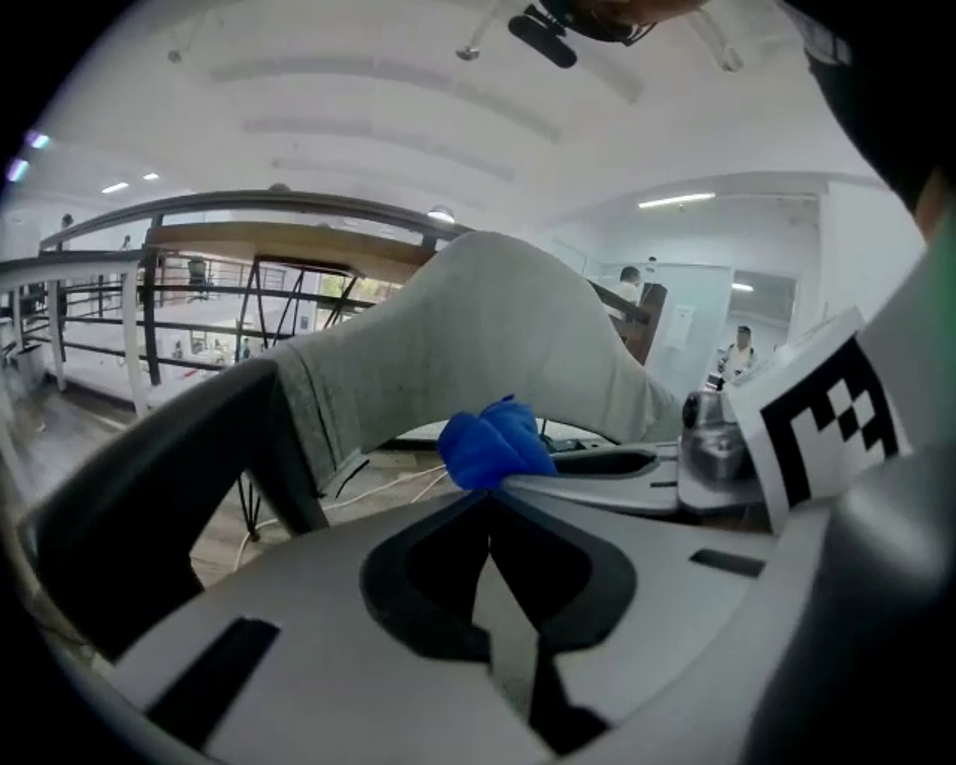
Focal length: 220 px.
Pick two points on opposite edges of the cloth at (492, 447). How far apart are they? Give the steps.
Actual size ≈ 7.2 cm
Opposite edges: (444, 464), (537, 433)
Size in the image = √((537 − 444)² + (464 − 433)²) = 98 px
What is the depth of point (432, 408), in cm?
26.4
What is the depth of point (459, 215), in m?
4.30
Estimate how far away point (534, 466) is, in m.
0.14
